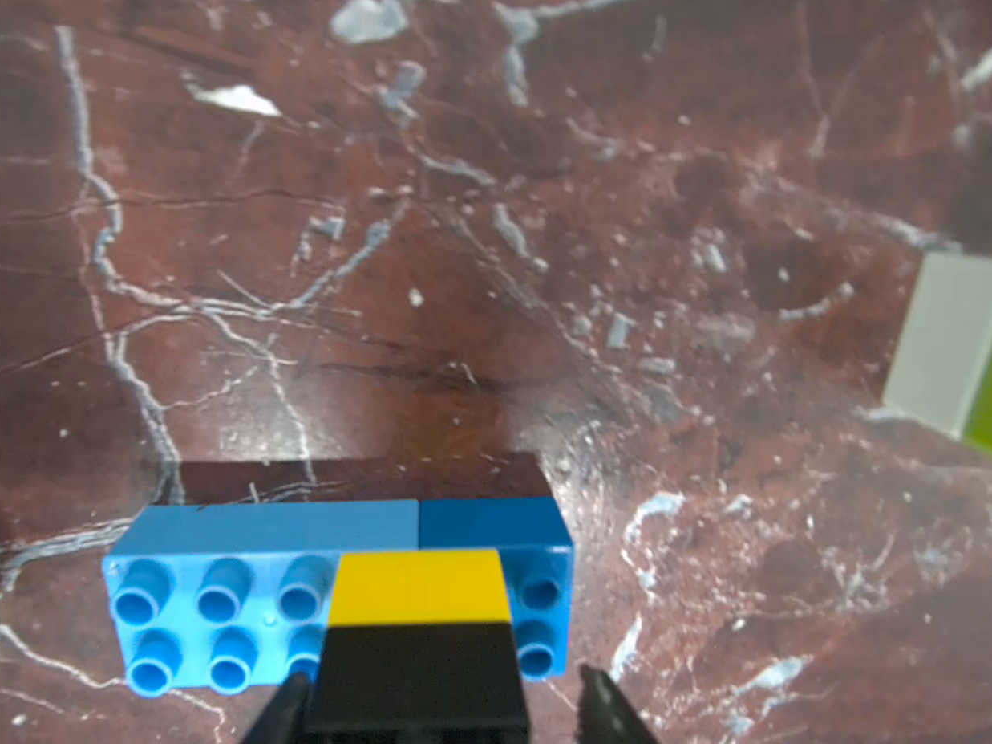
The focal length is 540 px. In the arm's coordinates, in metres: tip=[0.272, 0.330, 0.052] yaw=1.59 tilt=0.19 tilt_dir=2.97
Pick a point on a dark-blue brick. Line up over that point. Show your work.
Dark-blue brick: at (489, 520)
Spot straight below the gripper: (448, 697)
Error right in the image ≈ 0.009 m
Error up in the image ≈ 0.017 m
Image right, in the arm's axes = (cos(yaw), sin(yaw)) = (cos(1.59), sin(1.59)) = (-0.019, 1.000)
Image up, in the arm's axes = (-sin(yaw), cos(yaw)) = (-1.000, -0.019)
Move = error right · image right + error up · image up = 0.009 · (-0.019, 1.000) + 0.017 · (-1.000, -0.019) = (-0.017, 0.009) m
Target = tip + move = (0.272, 0.330) + (-0.017, 0.009) = (0.255, 0.339) m
Length of the move = √((-0.017)² + 0.009²) = 0.019 m
Lined up already (within 0.02 m)? 0.019 < 0.02, so yes
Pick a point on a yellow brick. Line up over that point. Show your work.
Yellow brick: at (416, 587)
Spot straight below the gripper: (448, 697)
Error right in the image ≈ -0.006 m
Error up in the image ≈ 0.021 m
Image right, in the arm's axes = (cos(yaw), sin(yaw)) = (cos(1.59), sin(1.59)) = (-0.019, 1.000)
Image up, in the arm's axes = (-sin(yaw), cos(yaw)) = (-1.000, -0.019)
Move = error right · image right + error up · image up = -0.006 · (-0.019, 1.000) + 0.021 · (-1.000, -0.019) = (-0.021, -0.006) m
Target = tip + move = (0.272, 0.330) + (-0.021, -0.006) = (0.251, 0.324) m
Length of the move = √((-0.021)² + (-0.006)²) = 0.022 m
Lined up already (within 0.02 m)? 0.022 ≥ 0.02, so no
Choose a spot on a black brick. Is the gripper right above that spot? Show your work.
Black brick: at (419, 678)
Spot straight below the gripper: (448, 697)
Error right in the image ≈ -0.005 m
Error up in the image ≈ 0.017 m
Image right, in the arm's axes = (cos(yaw), sin(yaw)) = (cos(1.59), sin(1.59)) = (-0.019, 1.000)
Image up, in the arm's axes = (-sin(yaw), cos(yaw)) = (-1.000, -0.019)
Move = error right · image right + error up · image up = -0.005 · (-0.019, 1.000) + 0.017 · (-1.000, -0.019) = (-0.017, -0.005) m
Target = tip + move = (0.272, 0.330) + (-0.017, -0.005) = (0.255, 0.325) m
Length of the move = √((-0.017)² + (-0.005)²) = 0.018 m
Lined up (within 0.02 m)? 0.018 < 0.02, so yes
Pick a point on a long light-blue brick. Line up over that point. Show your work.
Long light-blue brick: at (227, 574)
Spot straight below the gripper: (448, 697)
Error right in the image ≈ -0.044 m
Error up in the image ≈ 0.012 m
Image right, in the arm's axes = (cos(yaw), sin(yaw)) = (cos(1.59), sin(1.59)) = (-0.019, 1.000)
Image up, in the arm's axes = (-sin(yaw), cos(yaw)) = (-1.000, -0.019)
Move = error right · image right + error up · image up = -0.044 · (-0.019, 1.000) + 0.012 · (-1.000, -0.019) = (-0.011, -0.044) m
Target = tip + move = (0.272, 0.330) + (-0.011, -0.044) = (0.261, 0.286) m
Length of the move = √((-0.011)² + (-0.044)²) = 0.045 m
Lined up already (within 0.02 m)? 0.045 ≥ 0.02, so no
